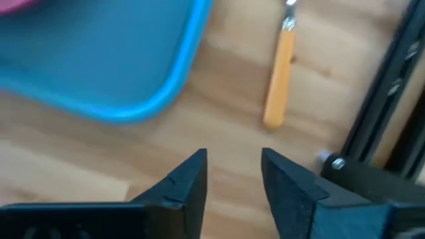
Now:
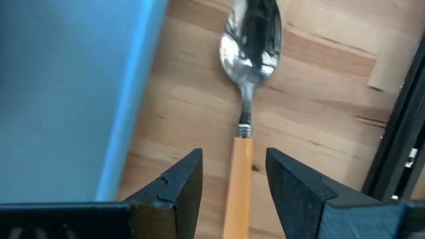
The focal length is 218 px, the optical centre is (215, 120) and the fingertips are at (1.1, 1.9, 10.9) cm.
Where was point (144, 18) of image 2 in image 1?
out of view
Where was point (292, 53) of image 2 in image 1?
out of view
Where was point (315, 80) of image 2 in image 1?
out of view
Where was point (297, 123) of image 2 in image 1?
[329, 25]
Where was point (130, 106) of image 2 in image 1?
out of view
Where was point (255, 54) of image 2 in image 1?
out of view
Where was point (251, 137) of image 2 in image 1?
[293, 31]
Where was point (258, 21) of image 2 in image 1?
out of view
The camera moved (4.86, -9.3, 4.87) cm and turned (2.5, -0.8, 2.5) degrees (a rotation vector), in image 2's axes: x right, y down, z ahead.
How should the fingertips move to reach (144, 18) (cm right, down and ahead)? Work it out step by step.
Same point in image 1: out of view, so can't triangulate
Depth: about 15.0 cm
Right of the camera = (x - centre x) * depth / focal length = (144 - 215) * 15.0 / 218 = -4.9 cm
Down from the camera = (y - centre y) * depth / focal length = (18 - 120) * 15.0 / 218 = -7.0 cm
Offset = (right, down, depth) - fingertips = (-4.9, -7.0, 15.0) - (1.1, 1.9, 10.9) = (-6.0, -8.9, 4.1) cm
Between the fingers? no
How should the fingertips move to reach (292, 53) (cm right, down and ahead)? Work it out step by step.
Same point in image 1: out of view, so can't triangulate
Depth: about 16.1 cm
Right of the camera = (x - centre x) * depth / focal length = (292 - 215) * 16.1 / 218 = 5.7 cm
Down from the camera = (y - centre y) * depth / focal length = (53 - 120) * 16.1 / 218 = -4.9 cm
Offset = (right, down, depth) - fingertips = (5.7, -4.9, 16.1) - (1.1, 1.9, 10.9) = (4.6, -6.8, 5.2) cm
Between the fingers? no
